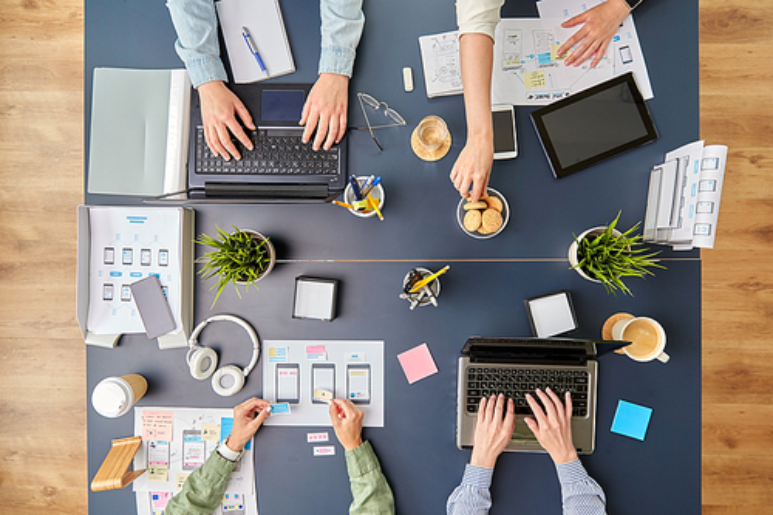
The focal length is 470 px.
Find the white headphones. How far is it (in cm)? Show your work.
Position in the image: (211, 358)
Opposite edges: (215, 316), (224, 396)
Apparent size = sqrt((224 - 215)**2 + (396 - 316)**2) = 81 px
Real size ~ 19.5 cm
Distance = focal length * real size / apparent size = 470 * 19.5 / 81 = 113.1 cm
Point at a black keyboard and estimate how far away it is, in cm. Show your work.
Position in the image: (268, 155)
Opposite edges: (197, 153), (337, 156)
Apparent size = sqrt((337 - 197)**2 + (156 - 153)**2) = 140 px
Real size ~ 33.8 cm
Distance = focal length * real size / apparent size = 470 * 33.8 / 140 = 113.5 cm
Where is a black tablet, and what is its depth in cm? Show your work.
Position in the image: (594, 126)
Opposite edges: (543, 146), (645, 105)
Apparent size = sqrt((645 - 543)**2 + (146 - 105)**2) = 110 px
Real size ~ 25.9 cm
Distance = focal length * real size / apparent size = 470 * 25.9 / 110 = 110.7 cm
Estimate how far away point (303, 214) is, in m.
1.15
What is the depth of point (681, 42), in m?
1.11
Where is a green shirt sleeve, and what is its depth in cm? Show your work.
Position in the image: (203, 487)
Opposite edges: (177, 514), (229, 461)
Apparent size = sqrt((229 - 177)**2 + (514 - 461)**2) = 74 px
Real size ~ 17.7 cm
Distance = focal length * real size / apparent size = 470 * 17.7 / 74 = 112.4 cm
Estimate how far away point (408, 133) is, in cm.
114.0
